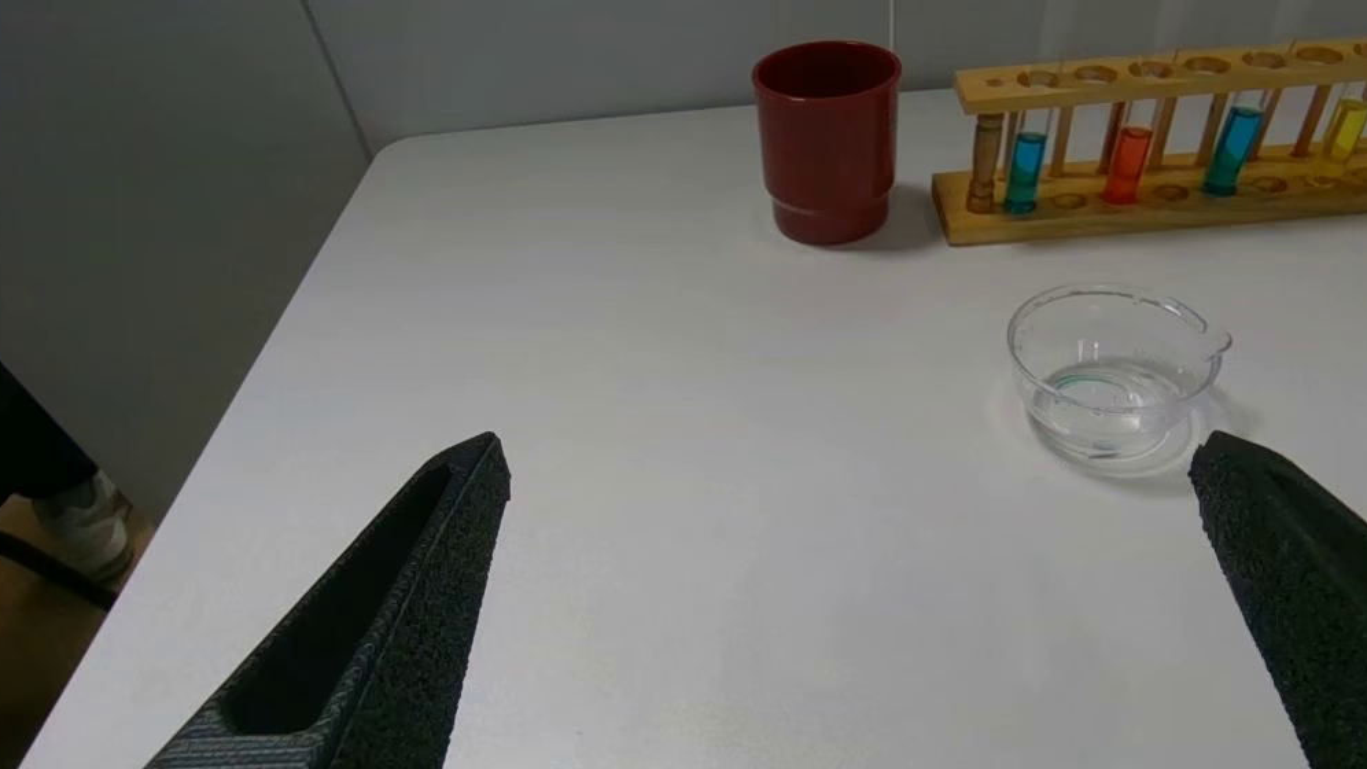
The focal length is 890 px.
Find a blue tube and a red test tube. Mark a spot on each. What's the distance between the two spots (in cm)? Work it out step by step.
Blue tube: at (1032, 142), depth ≈ 48.6 cm
Red test tube: at (1137, 135), depth ≈ 48.3 cm
Difference across the image ≈ 5.7 cm
Depth difference = 48.6 - 48.3 = 0.3 cm
Distance = √(difference across the image² + depth difference²) = √(5.7² + 0.3²) = 5.7 cm
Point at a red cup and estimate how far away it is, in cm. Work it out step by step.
Pixel: (843, 183)
Edge pixels: (762, 142), (894, 142)
Size in pixels = 894 - 762 = 132 px
Actual size ≈ 7.3 cm
Depth = focal length × actual size / size in pixels = 890 × 7.3 / 132 = 49.2 cm
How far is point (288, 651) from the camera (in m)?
0.08
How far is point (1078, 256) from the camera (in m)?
0.49
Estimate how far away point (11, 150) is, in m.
0.69
